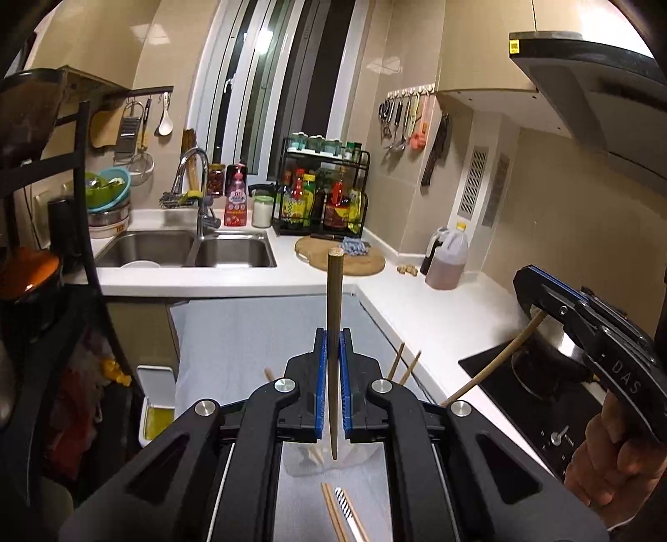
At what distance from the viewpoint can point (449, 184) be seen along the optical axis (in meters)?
0.883

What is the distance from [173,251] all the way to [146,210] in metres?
0.282

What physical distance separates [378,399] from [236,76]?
4.490ft

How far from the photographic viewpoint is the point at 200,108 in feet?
3.018

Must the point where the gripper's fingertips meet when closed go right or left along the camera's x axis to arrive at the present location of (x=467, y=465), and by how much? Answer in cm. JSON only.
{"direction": "right", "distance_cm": 3.2}

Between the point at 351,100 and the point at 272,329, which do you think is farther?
the point at 351,100

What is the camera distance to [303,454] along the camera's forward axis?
274 millimetres

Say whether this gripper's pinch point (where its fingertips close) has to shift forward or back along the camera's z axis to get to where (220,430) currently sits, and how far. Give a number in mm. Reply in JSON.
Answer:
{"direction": "back", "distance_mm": 72}

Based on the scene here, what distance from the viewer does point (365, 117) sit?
1.103 meters

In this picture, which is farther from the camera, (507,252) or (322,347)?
(507,252)

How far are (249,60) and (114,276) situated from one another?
3.643 ft

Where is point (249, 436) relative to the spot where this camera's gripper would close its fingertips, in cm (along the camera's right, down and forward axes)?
(-2.2, 0.8, -7.7)

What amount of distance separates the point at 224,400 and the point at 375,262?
0.705 meters

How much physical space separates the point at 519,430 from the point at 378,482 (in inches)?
12.02

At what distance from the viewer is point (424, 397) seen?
1.564ft

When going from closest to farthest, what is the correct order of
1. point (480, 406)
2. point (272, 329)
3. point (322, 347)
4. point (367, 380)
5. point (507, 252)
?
point (367, 380)
point (322, 347)
point (480, 406)
point (272, 329)
point (507, 252)

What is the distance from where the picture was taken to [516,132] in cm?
70.6

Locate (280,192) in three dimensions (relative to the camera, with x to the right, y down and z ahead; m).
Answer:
(-0.234, -0.345, 1.077)

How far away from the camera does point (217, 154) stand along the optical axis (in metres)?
1.063

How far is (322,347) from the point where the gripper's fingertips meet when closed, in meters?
0.029

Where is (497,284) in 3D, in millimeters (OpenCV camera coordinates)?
(669, 58, 894)

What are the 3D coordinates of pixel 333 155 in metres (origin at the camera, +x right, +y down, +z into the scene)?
(-0.001, -0.497, 1.031)

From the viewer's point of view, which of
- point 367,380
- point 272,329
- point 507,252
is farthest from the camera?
point 507,252

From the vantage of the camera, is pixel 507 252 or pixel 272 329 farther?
pixel 507 252

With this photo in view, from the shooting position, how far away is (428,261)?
92.4 cm

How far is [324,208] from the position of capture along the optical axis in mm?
1174

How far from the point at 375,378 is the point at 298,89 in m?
1.331
